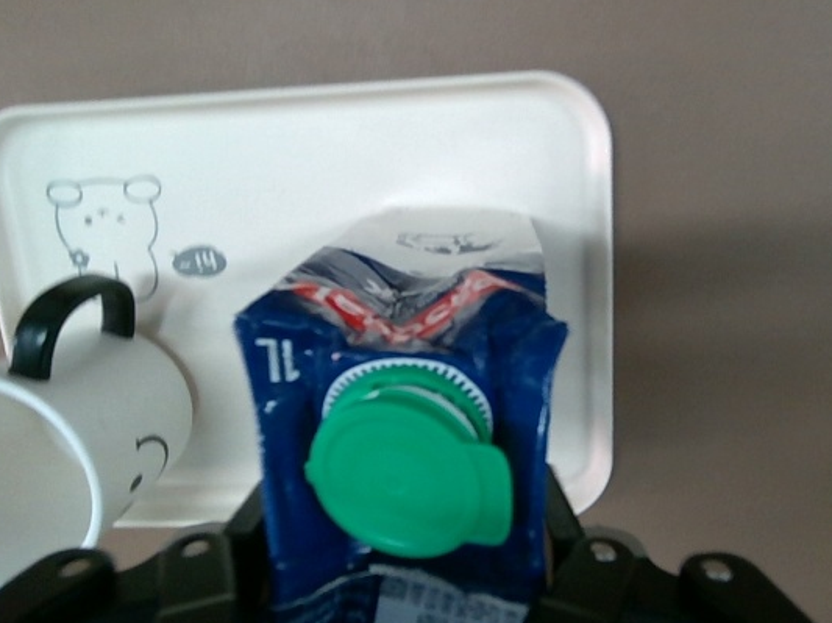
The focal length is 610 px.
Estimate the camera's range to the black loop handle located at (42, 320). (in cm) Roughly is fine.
About 24 cm
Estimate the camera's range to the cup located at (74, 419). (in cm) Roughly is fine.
About 24 cm
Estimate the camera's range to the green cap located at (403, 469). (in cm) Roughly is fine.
About 10 cm
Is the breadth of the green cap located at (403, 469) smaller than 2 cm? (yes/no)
No
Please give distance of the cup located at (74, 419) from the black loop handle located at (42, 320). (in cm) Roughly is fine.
About 4 cm
